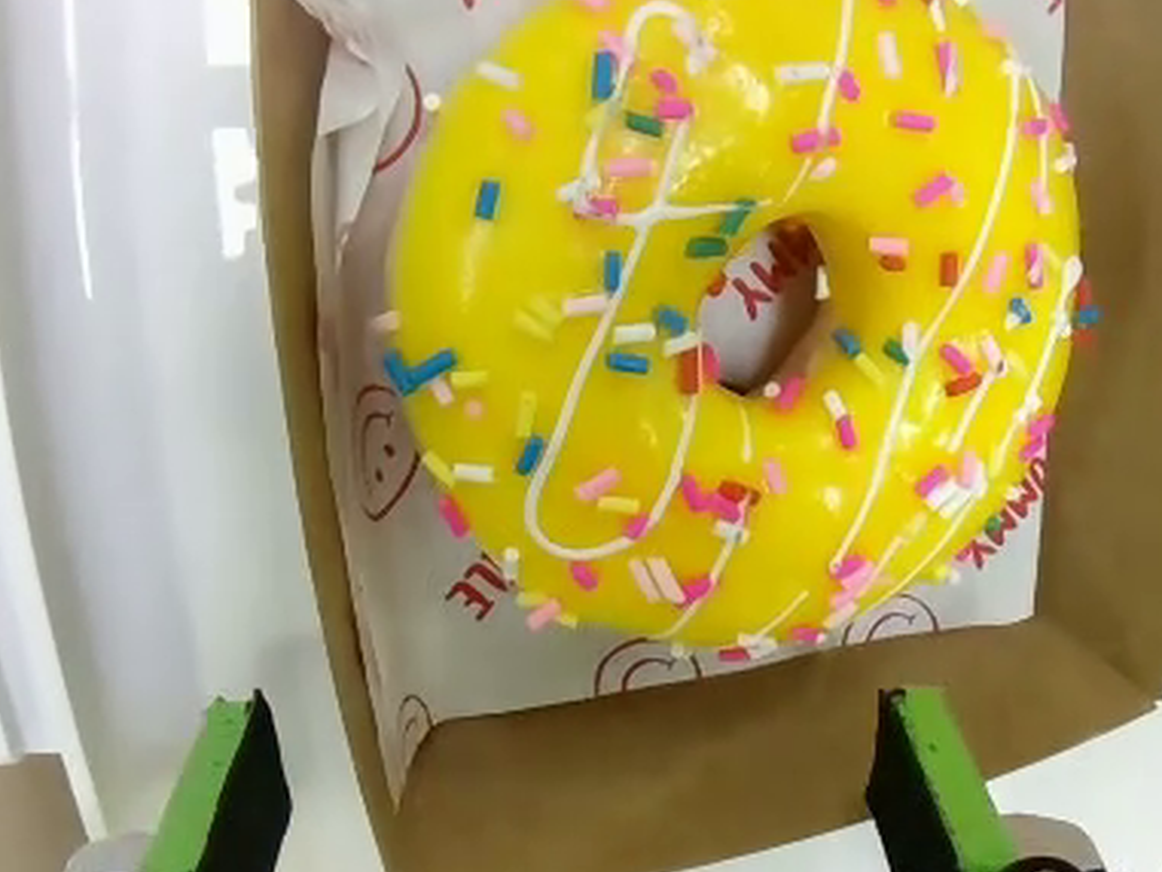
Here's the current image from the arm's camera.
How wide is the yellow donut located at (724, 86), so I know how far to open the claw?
8.9 centimeters

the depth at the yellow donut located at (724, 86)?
11.3 centimeters

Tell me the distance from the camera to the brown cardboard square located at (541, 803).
15.0 centimeters

